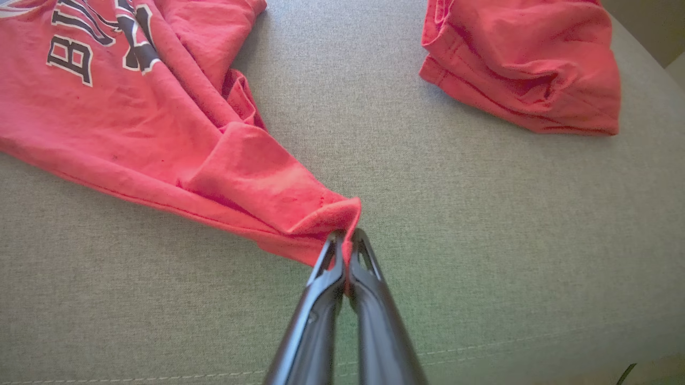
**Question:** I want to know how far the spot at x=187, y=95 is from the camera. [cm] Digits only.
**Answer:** 17.1

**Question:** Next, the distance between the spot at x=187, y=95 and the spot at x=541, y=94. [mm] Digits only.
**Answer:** 241

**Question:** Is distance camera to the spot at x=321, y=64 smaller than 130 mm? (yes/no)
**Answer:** no

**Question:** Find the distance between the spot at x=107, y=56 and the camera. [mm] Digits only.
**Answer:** 184

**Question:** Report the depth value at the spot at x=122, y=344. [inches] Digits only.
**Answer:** 5.8

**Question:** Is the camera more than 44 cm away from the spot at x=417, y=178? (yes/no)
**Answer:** no

